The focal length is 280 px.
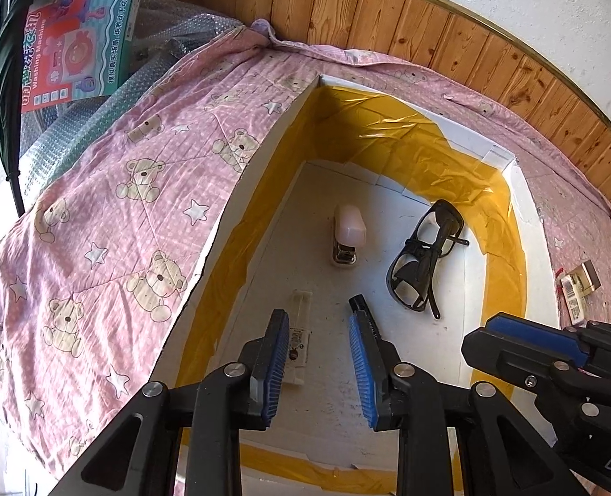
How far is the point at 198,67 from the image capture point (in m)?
0.39

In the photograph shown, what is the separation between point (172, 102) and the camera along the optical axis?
1.196 ft

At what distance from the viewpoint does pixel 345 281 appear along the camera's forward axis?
0.25m

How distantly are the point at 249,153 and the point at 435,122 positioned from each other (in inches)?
8.41

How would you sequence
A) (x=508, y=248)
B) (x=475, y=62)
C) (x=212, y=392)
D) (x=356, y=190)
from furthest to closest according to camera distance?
(x=475, y=62)
(x=356, y=190)
(x=508, y=248)
(x=212, y=392)

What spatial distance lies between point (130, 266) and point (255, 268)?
0.13 metres

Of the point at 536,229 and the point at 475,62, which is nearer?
the point at 536,229

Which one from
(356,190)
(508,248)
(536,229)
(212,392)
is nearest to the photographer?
(212,392)

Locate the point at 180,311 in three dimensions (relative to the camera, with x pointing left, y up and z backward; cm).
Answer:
(5.3, -2.7, -10.6)

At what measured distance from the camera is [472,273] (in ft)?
0.86

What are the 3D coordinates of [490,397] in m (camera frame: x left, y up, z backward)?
(-0.054, -0.045, -0.059)

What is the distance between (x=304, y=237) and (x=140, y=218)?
178 mm

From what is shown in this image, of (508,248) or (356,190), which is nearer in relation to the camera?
(508,248)

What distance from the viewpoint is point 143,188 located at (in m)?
0.27

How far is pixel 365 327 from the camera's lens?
0.350 ft

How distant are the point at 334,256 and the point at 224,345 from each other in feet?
0.42

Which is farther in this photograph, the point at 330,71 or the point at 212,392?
the point at 330,71

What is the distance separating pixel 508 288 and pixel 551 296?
0.192 feet

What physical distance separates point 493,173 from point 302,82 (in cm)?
33.8

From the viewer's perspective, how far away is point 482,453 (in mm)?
44

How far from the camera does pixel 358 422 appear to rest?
190 mm

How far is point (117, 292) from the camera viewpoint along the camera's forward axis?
0.22 m

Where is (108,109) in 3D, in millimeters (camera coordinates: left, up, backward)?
(334, 231, -327)
